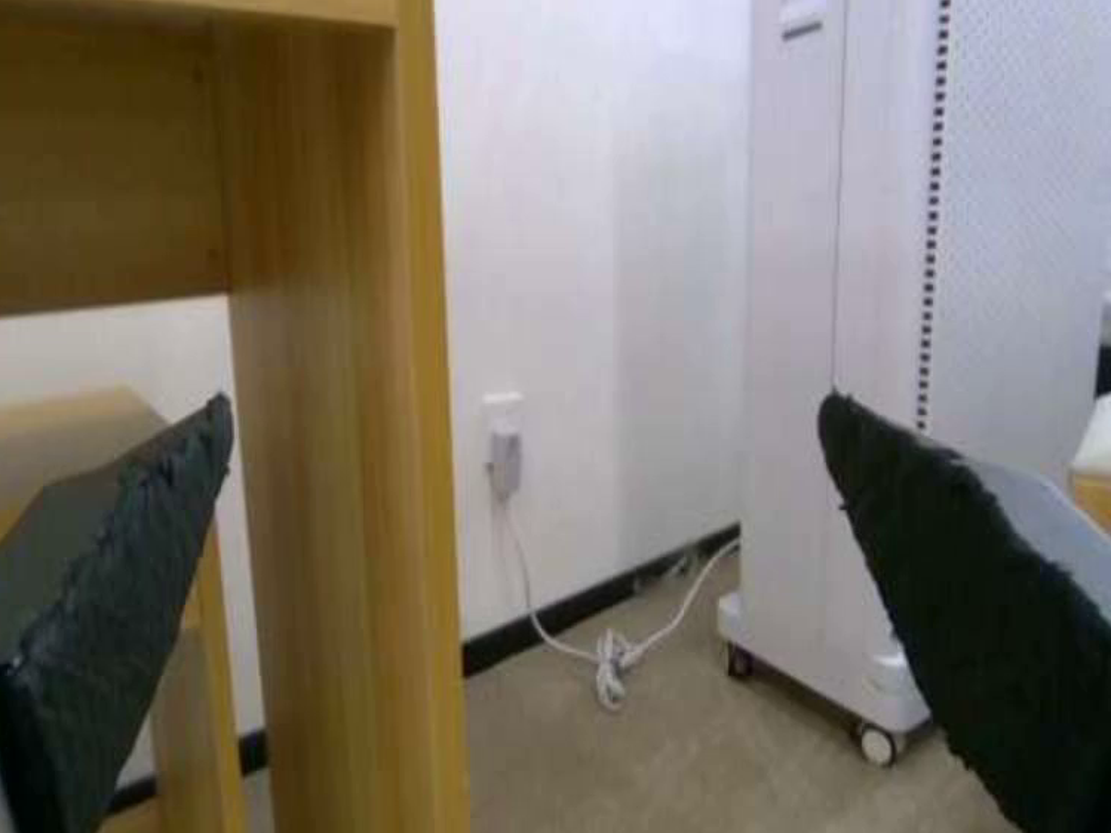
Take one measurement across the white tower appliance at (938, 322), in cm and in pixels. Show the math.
Real size ≈ 59.7 cm
Endpoints: (745, 313), (1099, 331)
Size in pixels = sqrt((1099 - 745)^2 + (331 - 313)^2) = 354 px
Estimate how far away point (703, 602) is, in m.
1.543
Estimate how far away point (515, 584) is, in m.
1.431
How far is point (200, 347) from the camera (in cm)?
104.2
